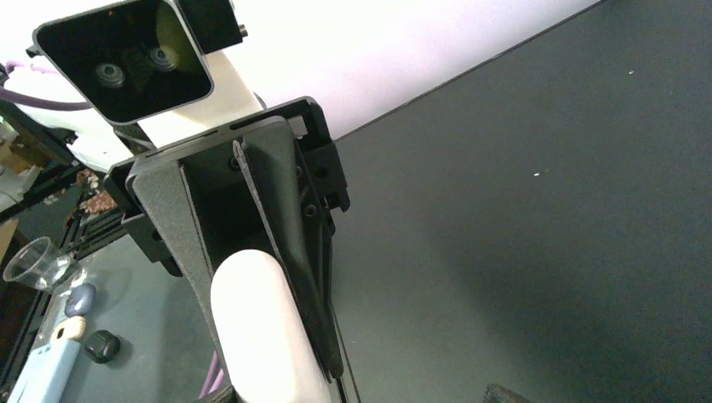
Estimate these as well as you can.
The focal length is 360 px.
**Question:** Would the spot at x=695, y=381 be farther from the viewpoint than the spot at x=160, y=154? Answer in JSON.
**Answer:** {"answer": true}

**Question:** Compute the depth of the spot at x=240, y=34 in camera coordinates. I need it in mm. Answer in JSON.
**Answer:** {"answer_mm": 138}

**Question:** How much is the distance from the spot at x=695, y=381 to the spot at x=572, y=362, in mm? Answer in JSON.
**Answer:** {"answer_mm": 83}

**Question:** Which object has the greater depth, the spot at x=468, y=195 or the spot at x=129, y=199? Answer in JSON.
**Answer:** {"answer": "spot at x=468, y=195"}

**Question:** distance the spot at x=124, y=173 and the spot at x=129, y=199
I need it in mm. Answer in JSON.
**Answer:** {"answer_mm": 12}

